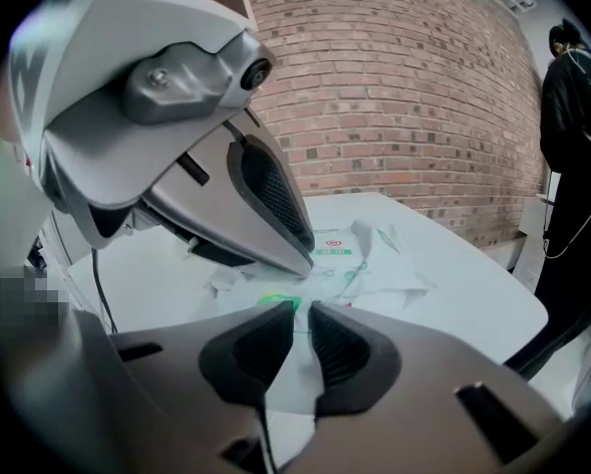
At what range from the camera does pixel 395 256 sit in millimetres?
106

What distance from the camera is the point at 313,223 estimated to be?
312 millimetres

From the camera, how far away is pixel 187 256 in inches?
9.20

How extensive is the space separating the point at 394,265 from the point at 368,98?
26.26 inches

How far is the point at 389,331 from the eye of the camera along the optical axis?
4.2 cm

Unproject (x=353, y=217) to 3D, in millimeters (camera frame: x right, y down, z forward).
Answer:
(126, -42, 313)

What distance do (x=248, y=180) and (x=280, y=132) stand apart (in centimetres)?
54.6

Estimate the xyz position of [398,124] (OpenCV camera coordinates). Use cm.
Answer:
(40.9, -44.7, 43.7)

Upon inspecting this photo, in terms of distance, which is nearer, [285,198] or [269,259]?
[269,259]

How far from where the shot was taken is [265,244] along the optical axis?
8.3 centimetres

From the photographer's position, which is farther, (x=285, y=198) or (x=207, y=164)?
(x=285, y=198)

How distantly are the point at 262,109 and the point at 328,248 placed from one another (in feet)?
2.12

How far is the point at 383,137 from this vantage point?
47.2 cm

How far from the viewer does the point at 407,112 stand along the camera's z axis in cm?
40.8

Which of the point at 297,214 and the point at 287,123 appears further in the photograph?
the point at 287,123

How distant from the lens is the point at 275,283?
0.346 feet

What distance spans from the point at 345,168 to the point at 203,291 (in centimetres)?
59.9

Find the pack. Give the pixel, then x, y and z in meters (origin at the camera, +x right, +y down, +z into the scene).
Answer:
(354, 258), at (0.045, 0.017, 0.110)
